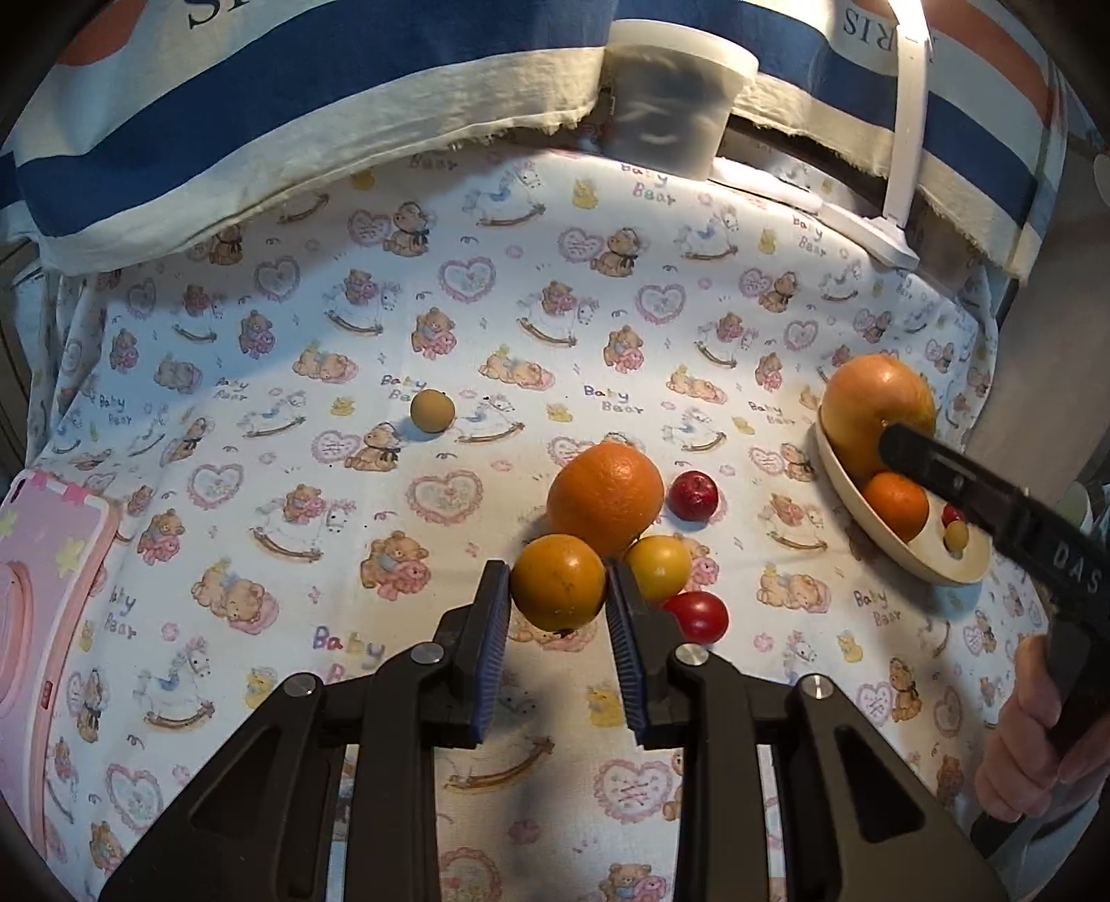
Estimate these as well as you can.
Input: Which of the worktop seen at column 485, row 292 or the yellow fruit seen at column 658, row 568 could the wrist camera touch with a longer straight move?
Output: The worktop
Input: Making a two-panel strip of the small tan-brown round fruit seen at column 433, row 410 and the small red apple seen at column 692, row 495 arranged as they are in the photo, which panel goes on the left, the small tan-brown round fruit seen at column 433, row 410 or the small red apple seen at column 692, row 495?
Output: The small tan-brown round fruit
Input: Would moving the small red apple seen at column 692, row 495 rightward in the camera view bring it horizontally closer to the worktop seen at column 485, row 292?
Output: No
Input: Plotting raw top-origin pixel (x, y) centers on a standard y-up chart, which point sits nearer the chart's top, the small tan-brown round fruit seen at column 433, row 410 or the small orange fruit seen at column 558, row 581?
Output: The small orange fruit
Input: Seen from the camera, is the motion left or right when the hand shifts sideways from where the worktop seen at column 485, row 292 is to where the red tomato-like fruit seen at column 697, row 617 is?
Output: Right
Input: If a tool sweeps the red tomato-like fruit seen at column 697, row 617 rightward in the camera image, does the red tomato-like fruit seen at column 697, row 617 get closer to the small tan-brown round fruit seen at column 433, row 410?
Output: No
